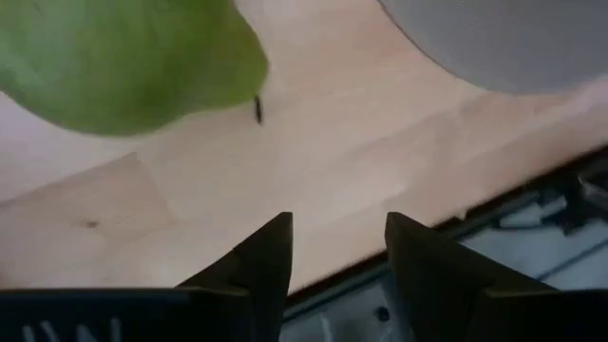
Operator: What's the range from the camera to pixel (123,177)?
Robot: About 178mm
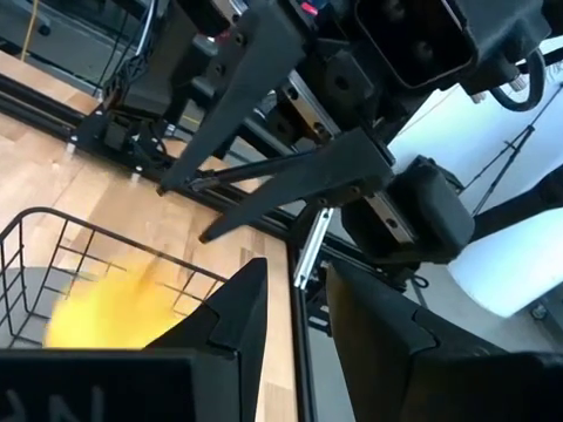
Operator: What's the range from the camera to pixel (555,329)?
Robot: About 3355mm
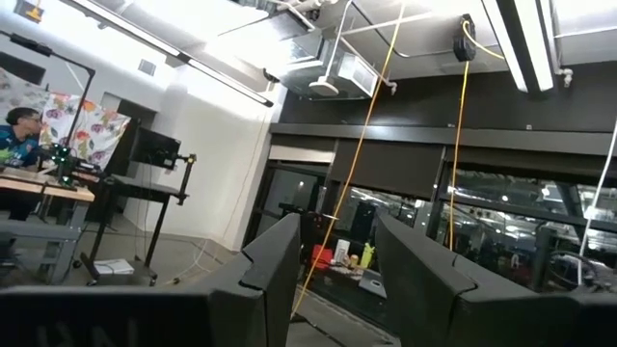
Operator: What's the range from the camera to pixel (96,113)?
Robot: About 2330mm
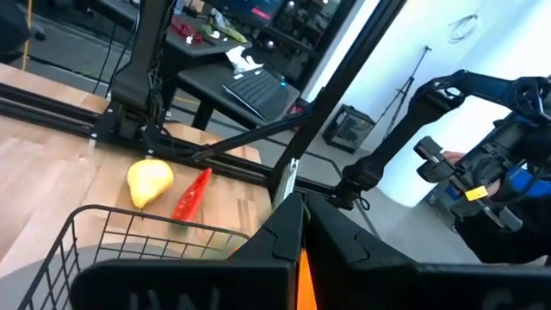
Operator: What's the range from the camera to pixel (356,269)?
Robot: About 56mm
